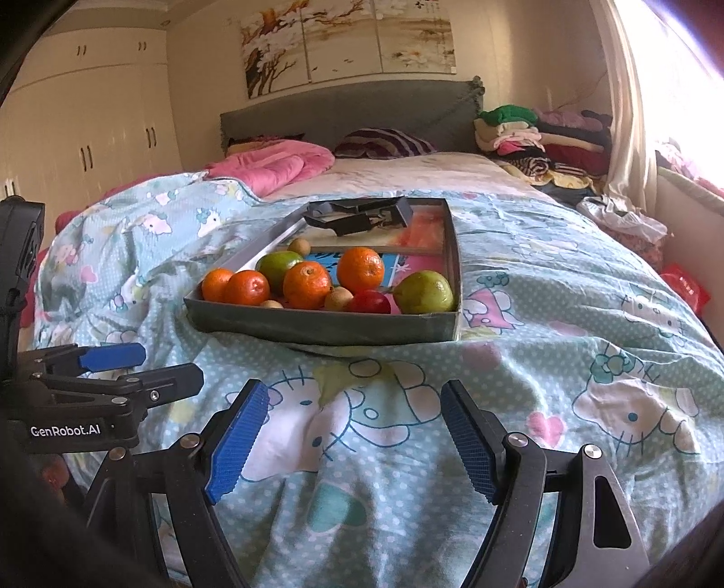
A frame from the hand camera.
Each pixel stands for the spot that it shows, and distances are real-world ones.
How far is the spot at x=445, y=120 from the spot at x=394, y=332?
209.5 centimetres.
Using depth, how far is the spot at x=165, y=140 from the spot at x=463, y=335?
318.9 centimetres.
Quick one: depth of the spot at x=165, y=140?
193.7 centimetres.
